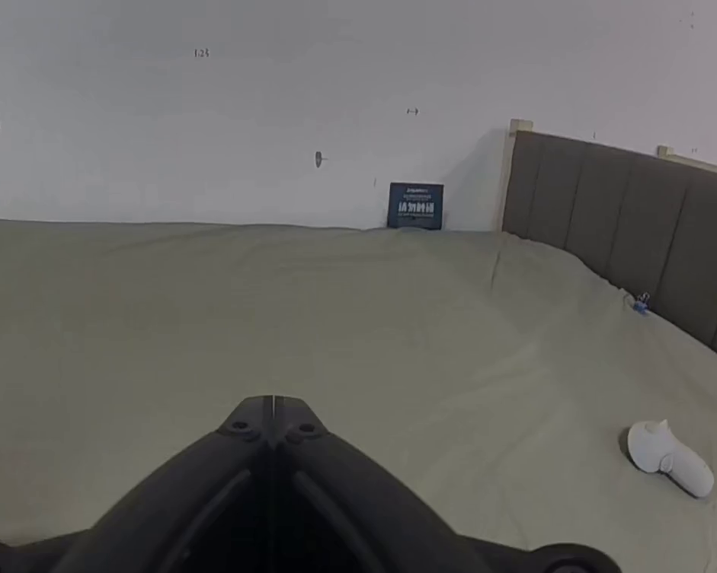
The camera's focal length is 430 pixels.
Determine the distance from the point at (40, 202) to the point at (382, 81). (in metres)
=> 1.058 metres
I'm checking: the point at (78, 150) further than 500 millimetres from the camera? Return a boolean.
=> True
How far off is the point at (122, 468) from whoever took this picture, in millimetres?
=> 350 millimetres
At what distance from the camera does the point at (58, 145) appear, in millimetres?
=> 949 millimetres
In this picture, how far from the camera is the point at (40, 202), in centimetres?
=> 99.5 centimetres
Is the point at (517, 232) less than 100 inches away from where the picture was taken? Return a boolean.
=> True
